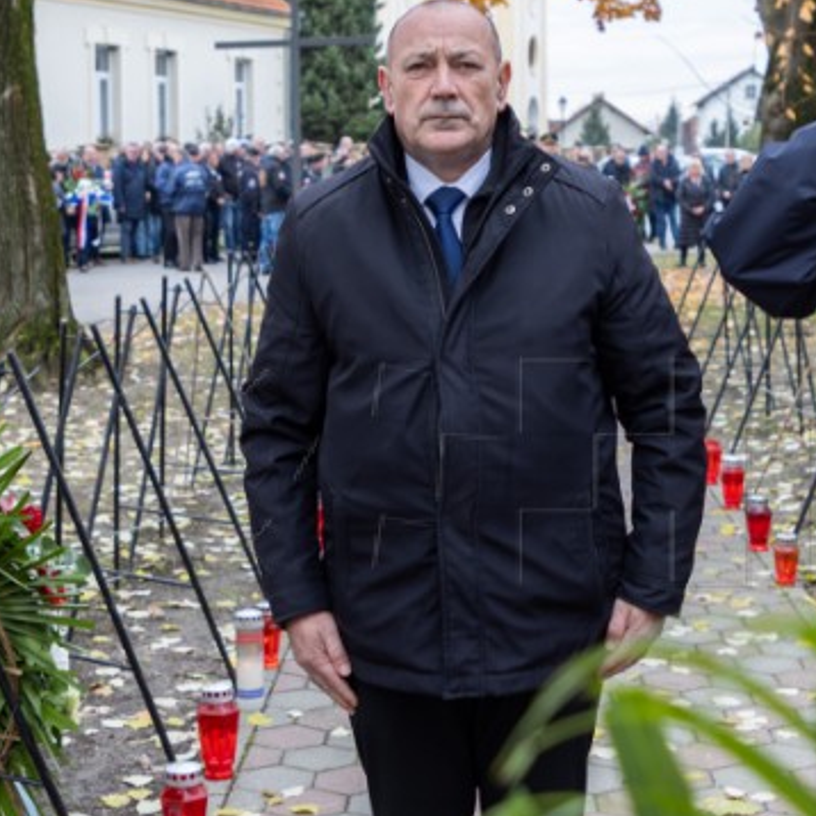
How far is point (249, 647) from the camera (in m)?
6.516
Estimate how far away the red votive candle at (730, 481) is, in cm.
1021.9
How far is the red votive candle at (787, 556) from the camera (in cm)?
815.6
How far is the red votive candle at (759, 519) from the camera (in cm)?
894.5
